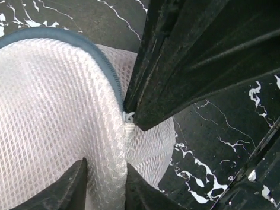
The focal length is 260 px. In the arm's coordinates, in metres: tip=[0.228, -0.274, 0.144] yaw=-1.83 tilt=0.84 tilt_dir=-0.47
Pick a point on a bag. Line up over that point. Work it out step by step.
Bag: pixel (32, 120)
Going straight down, the gripper lands at: (103, 167)
Offset right in the image ≈ -0.040 m
Offset up in the image ≈ 0.028 m
Image right, in the arm's axes = (cos(yaw), sin(yaw)) = (cos(-1.83), sin(-1.83)) = (-0.256, -0.967)
Image up, in the arm's axes = (-sin(yaw), cos(yaw)) = (0.967, -0.256)
Move = offset right × image right + offset up × image up = -0.040 × (-0.256, -0.967) + 0.028 × (0.967, -0.256) = (0.037, 0.032) m
Target = tip + move = (0.228, -0.274) + (0.037, 0.032) = (0.265, -0.242) m
Length of the move = √(0.037² + 0.032²) = 0.049 m
Lined up already (within 0.02 m)? 0.049 ≥ 0.02, so no
